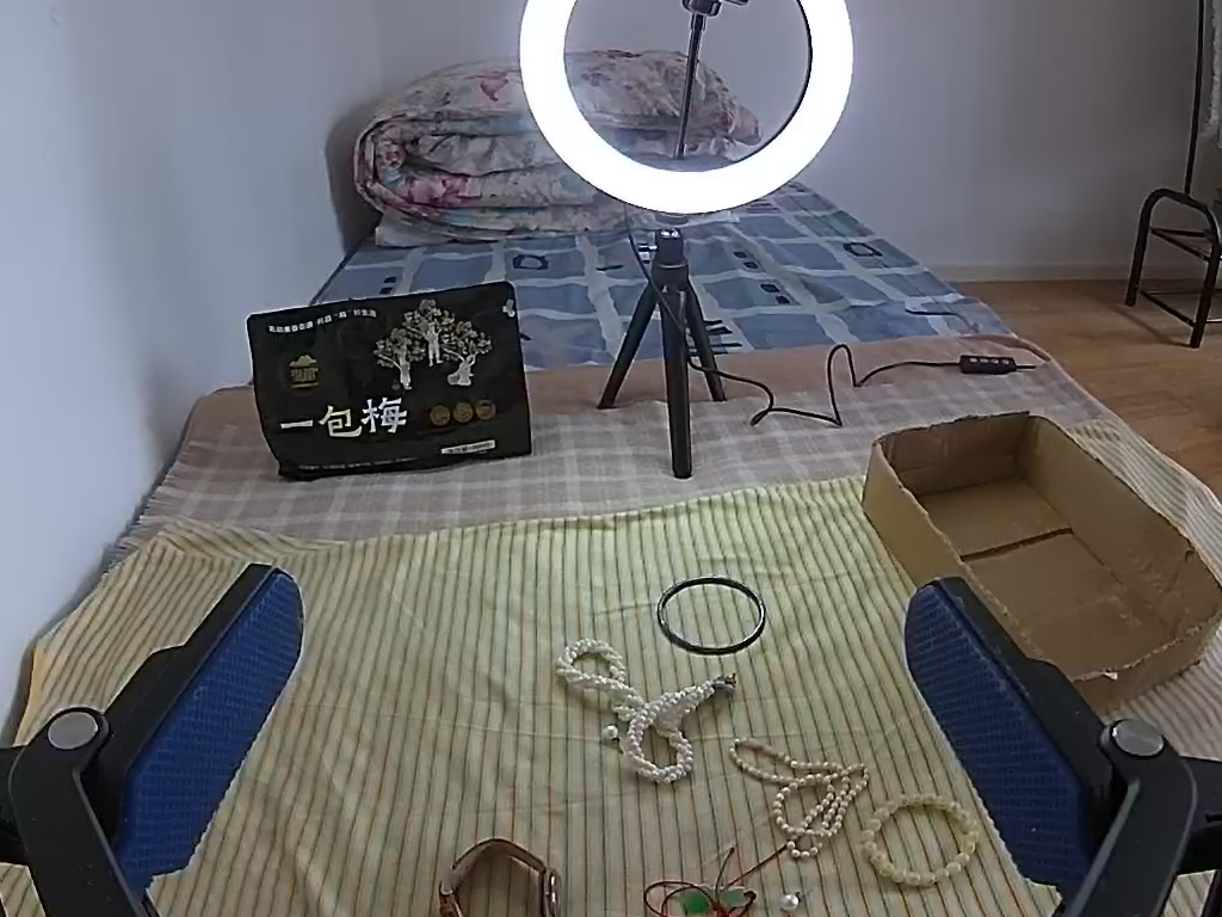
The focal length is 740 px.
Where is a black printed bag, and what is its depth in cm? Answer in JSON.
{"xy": [389, 379], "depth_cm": 60.6}
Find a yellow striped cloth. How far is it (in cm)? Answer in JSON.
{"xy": [380, 761], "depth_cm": 35.1}
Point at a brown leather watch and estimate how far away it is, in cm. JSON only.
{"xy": [499, 899], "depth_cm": 28.0}
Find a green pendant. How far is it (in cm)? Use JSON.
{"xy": [699, 903], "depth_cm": 27.5}
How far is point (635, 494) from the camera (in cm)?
58.3
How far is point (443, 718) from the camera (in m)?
0.38
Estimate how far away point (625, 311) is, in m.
1.00
